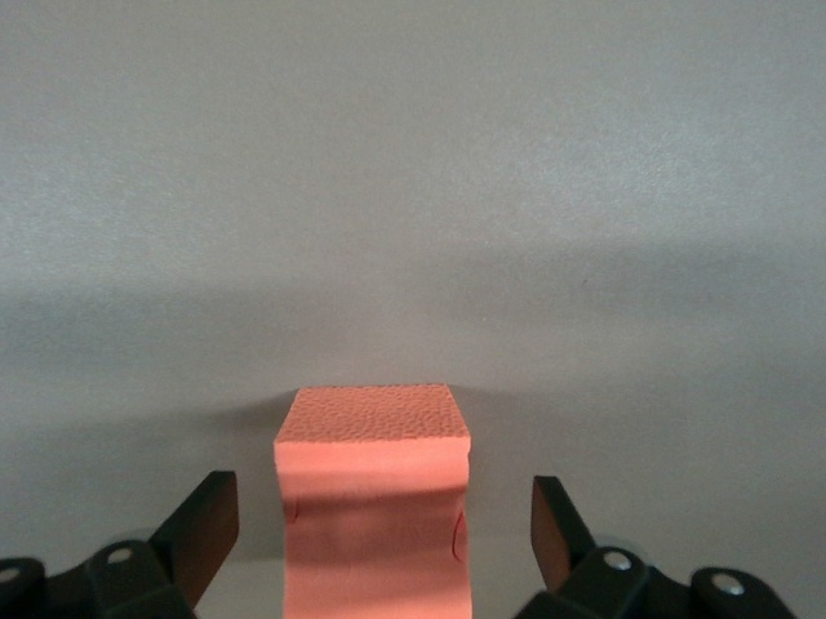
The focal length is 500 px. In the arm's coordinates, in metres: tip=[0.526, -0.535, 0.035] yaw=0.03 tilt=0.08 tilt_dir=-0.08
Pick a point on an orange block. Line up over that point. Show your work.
Orange block: at (374, 516)
Where the gripper would land: (385, 504)
Error right in the picture ≈ -0.004 m
Error up in the picture ≈ 0.006 m (measured parallel to the ground, though from here the point appears below the landing spot)
Picture right, in the arm's axes = (cos(yaw), sin(yaw)) = (cos(0.03), sin(0.03)) = (1.000, 0.030)
Picture up, in the arm's axes = (-sin(yaw), cos(yaw)) = (-0.030, 1.000)
Move = error right × picture right + error up × picture up = -0.004 × (1.000, 0.030) + 0.006 × (-0.030, 1.000) = (-0.004, 0.006) m
Goal = tip + move = (0.526, -0.535) + (-0.004, 0.006) = (0.522, -0.529) m
Distance to move = √((-0.004)² + 0.006²) = 0.007 m
Lined up already (within 0.02 m)? 0.007 < 0.02, so yes
